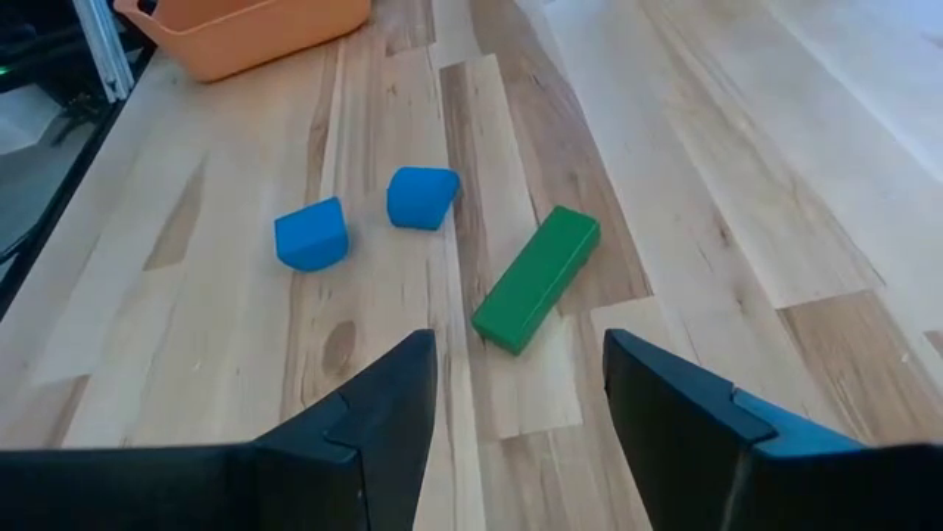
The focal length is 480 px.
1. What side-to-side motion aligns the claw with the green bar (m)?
0.015 m right
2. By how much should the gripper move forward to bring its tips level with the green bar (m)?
0.108 m
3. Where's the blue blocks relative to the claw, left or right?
Left
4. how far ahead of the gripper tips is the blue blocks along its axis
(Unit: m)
0.153 m
